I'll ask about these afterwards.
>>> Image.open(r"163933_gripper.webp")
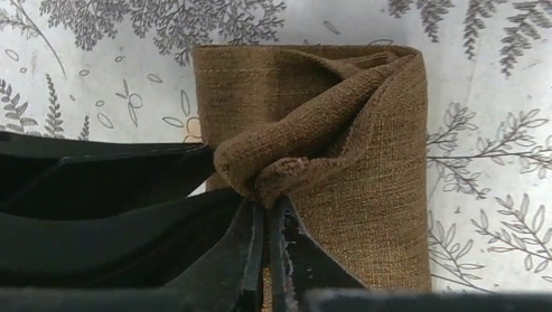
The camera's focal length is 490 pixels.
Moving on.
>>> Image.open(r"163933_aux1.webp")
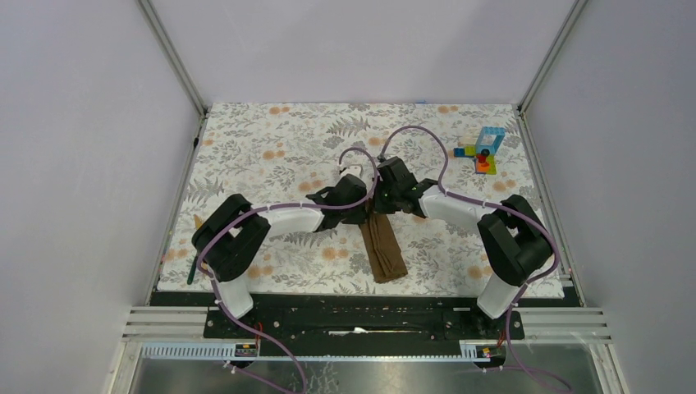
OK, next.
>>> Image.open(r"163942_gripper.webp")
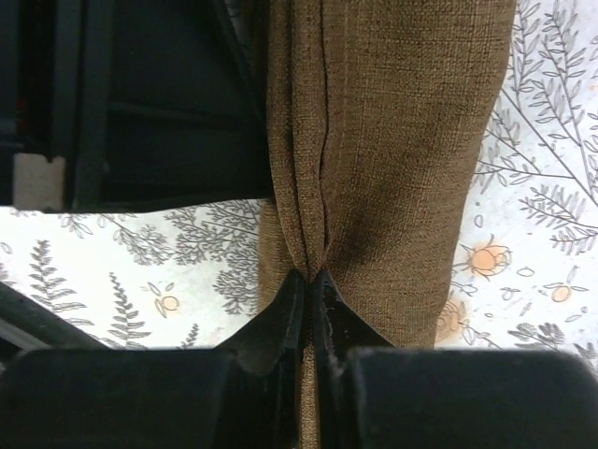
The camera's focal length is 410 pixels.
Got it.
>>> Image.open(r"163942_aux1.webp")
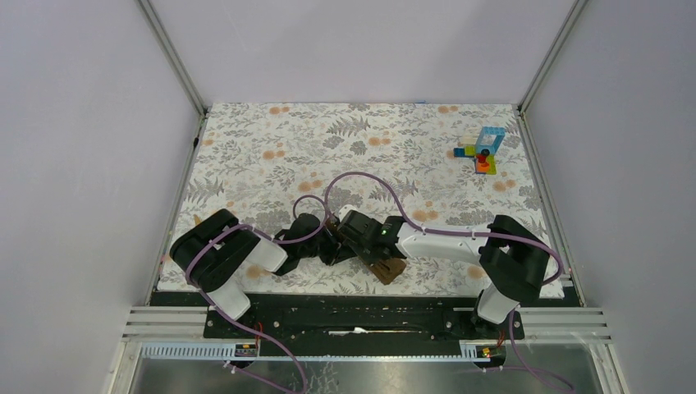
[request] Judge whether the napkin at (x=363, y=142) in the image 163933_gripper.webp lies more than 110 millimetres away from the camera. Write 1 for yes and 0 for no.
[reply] 1
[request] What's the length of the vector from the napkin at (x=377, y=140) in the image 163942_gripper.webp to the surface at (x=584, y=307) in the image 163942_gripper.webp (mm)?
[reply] 151 millimetres.
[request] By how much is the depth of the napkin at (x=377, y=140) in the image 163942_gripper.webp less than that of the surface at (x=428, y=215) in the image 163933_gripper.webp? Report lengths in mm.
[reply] 42 millimetres.
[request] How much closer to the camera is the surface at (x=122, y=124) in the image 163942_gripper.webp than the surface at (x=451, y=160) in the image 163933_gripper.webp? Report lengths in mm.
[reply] 74 millimetres.
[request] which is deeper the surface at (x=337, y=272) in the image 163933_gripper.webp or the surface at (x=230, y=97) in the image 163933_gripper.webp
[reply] The surface at (x=230, y=97) in the image 163933_gripper.webp.
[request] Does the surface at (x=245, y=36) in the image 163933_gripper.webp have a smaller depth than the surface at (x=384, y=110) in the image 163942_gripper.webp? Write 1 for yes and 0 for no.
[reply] 0
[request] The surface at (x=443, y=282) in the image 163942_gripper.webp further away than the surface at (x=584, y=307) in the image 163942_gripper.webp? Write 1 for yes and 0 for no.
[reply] 0
